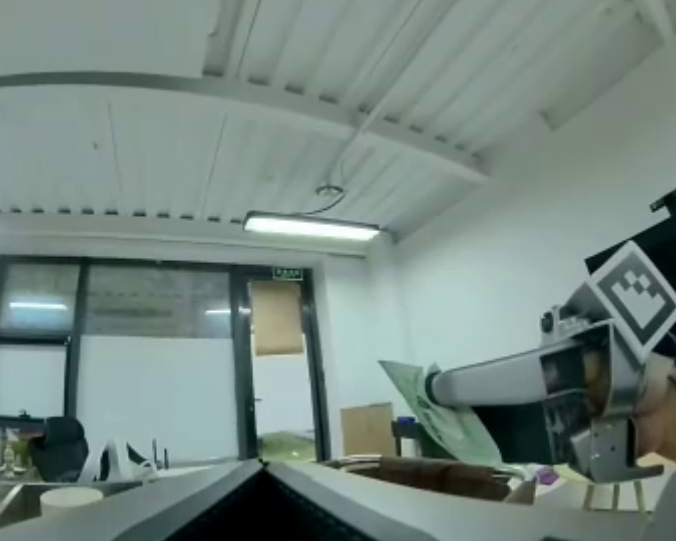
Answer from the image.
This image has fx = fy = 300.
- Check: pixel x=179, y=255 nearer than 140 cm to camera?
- No
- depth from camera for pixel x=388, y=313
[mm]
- 3719 mm
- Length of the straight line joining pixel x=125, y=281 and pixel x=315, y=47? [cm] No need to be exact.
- 276 cm
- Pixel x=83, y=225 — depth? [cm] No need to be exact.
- 229 cm
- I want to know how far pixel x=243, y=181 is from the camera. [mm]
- 2640 mm
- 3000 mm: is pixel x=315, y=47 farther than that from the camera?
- No
